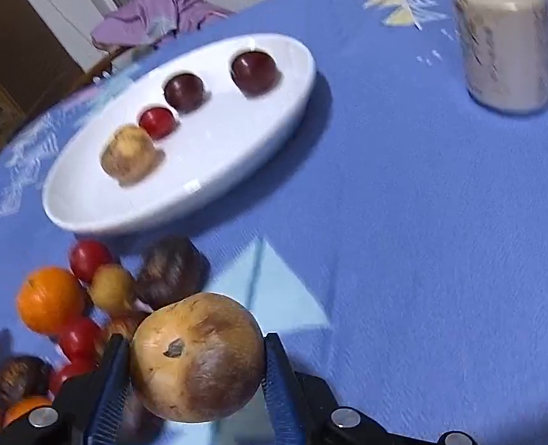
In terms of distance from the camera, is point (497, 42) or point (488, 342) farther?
point (497, 42)

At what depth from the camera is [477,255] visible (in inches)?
6.55

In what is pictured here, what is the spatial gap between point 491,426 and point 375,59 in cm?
28.7

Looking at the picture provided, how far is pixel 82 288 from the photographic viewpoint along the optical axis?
236 millimetres

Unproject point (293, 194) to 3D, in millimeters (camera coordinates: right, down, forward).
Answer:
(12, -17, 239)

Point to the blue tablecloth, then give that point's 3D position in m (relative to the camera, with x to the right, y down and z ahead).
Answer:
(479, 257), at (0.098, 0.015, 0.165)

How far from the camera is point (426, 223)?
189mm

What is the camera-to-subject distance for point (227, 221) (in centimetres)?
24.3

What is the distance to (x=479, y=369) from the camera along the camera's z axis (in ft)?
0.43

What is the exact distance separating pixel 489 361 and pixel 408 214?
88 mm

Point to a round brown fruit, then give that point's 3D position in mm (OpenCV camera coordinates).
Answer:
[197, 357], at (-19, 36, 98)

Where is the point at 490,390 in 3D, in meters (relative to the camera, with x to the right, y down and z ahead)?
(0.088, 0.062, 0.126)

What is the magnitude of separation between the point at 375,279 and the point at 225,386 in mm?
105

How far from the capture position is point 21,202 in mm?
412

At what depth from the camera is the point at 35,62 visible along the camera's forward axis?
1.13 meters

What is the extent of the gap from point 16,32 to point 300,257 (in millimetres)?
1426

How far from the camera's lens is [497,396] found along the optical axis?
0.402 ft

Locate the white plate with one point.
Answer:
(258, 131)

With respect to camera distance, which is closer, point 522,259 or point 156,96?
point 522,259

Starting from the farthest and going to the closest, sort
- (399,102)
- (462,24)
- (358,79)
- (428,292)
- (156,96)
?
1. (156,96)
2. (358,79)
3. (399,102)
4. (462,24)
5. (428,292)
